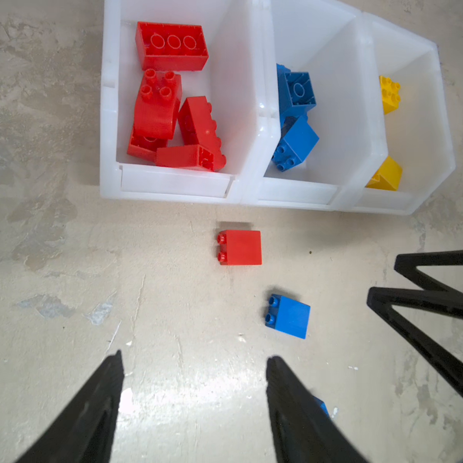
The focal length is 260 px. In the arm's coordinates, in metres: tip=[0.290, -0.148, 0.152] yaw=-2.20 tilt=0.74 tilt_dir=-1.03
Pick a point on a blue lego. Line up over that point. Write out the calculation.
Blue lego: pixel (287, 317)
Going straight down, the gripper lands at: (138, 321)
Error right in the picture ≈ 0.144 m
Error up in the picture ≈ -0.002 m
Picture right, in the arm's axes = (cos(yaw), sin(yaw)) = (cos(-2.20), sin(-2.20)) = (-0.589, -0.808)
Picture up, in the arm's axes = (-sin(yaw), cos(yaw)) = (0.808, -0.589)
Move = error right × picture right + error up × picture up = 0.144 × (-0.589, -0.808) + (-0.002) × (0.808, -0.589) = (-0.086, -0.115) m
Goal = tip + move = (0.290, -0.148) + (-0.086, -0.115) = (0.204, -0.263) m
Length of the move = √((-0.086)² + (-0.115)²) = 0.144 m
Lined up before moving (within 0.02 m)? 0.144 ≥ 0.02, so no
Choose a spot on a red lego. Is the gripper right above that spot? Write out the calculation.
Red lego: pixel (171, 45)
Going straight down, the gripper lands at: (138, 321)
Error right in the picture ≈ 0.015 m
Error up in the picture ≈ 0.230 m
Picture right, in the arm's axes = (cos(yaw), sin(yaw)) = (cos(-2.20), sin(-2.20)) = (-0.589, -0.808)
Picture up, in the arm's axes = (-sin(yaw), cos(yaw)) = (0.808, -0.589)
Move = error right × picture right + error up × picture up = 0.015 × (-0.589, -0.808) + 0.230 × (0.808, -0.589) = (0.177, -0.148) m
Goal = tip + move = (0.290, -0.148) + (0.177, -0.148) = (0.467, -0.296) m
Length of the move = √(0.177² + (-0.148)²) = 0.231 m
Lined up (within 0.02 m)? 0.231 ≥ 0.02, so no
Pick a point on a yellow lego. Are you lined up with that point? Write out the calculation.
Yellow lego: pixel (390, 87)
Going straight down, the gripper lands at: (138, 321)
Error right in the picture ≈ 0.292 m
Error up in the picture ≈ 0.252 m
Picture right, in the arm's axes = (cos(yaw), sin(yaw)) = (cos(-2.20), sin(-2.20)) = (-0.589, -0.808)
Picture up, in the arm's axes = (-sin(yaw), cos(yaw)) = (0.808, -0.589)
Move = error right × picture right + error up × picture up = 0.292 × (-0.589, -0.808) + 0.252 × (0.808, -0.589) = (0.032, -0.384) m
Goal = tip + move = (0.290, -0.148) + (0.032, -0.384) = (0.322, -0.532) m
Length of the move = √(0.032² + (-0.384)²) = 0.385 m
Lined up (within 0.02 m)? 0.385 ≥ 0.02, so no
